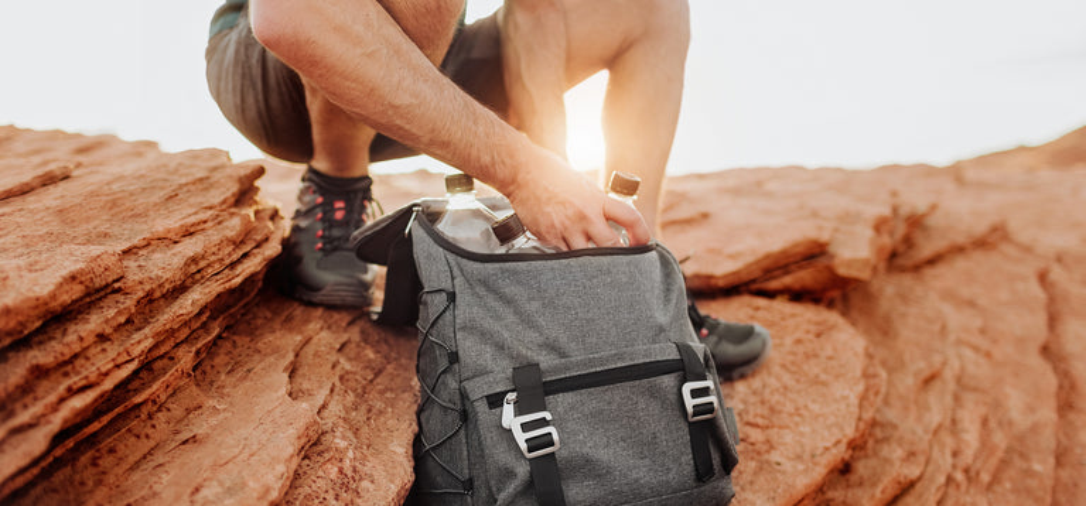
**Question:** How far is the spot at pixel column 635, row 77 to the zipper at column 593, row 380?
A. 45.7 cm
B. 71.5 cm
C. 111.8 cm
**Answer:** A. 45.7 cm

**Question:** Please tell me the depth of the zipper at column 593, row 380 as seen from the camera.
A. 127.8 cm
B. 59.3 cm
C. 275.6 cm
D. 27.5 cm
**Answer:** B. 59.3 cm

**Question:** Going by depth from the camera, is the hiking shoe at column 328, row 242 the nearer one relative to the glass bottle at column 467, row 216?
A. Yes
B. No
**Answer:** B. No

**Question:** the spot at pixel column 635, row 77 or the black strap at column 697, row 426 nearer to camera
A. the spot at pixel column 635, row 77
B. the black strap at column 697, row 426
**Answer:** B. the black strap at column 697, row 426

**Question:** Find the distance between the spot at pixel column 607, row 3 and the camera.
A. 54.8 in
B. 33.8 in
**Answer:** B. 33.8 in

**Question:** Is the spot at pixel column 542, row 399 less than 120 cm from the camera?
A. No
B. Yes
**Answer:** B. Yes

